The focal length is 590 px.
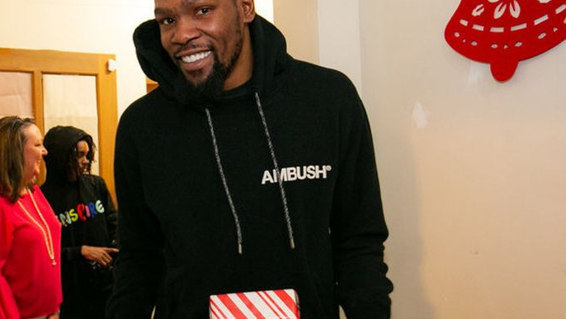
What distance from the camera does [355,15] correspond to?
2.33m

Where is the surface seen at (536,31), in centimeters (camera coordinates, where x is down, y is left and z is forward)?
(-34, -67, 155)

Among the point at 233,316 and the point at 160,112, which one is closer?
the point at 233,316

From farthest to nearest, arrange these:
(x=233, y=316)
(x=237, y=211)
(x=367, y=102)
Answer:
(x=367, y=102)
(x=237, y=211)
(x=233, y=316)

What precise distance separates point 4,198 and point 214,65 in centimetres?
167

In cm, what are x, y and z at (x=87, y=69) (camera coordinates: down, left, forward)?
(-55, 120, 363)

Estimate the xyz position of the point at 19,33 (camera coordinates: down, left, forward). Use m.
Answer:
(-0.79, 1.65, 3.71)

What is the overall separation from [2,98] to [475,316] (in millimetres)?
2833

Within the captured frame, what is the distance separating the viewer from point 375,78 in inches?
87.9

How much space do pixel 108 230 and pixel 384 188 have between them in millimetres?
1758

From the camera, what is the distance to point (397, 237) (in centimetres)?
212

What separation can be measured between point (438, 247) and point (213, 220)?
36.5 inches

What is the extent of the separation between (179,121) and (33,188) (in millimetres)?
1728

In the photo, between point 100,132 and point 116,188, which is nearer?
point 116,188

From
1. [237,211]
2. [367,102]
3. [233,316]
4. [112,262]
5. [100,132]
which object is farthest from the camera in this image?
[100,132]

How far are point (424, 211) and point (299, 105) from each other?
0.82 meters

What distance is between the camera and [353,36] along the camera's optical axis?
233cm

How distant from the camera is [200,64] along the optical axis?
132 centimetres

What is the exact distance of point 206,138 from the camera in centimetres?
135

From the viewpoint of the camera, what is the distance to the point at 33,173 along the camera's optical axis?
268 centimetres

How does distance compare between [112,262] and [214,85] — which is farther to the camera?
[112,262]

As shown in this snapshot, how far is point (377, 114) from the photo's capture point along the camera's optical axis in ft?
7.29

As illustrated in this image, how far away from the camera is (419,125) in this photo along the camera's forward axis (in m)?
2.00
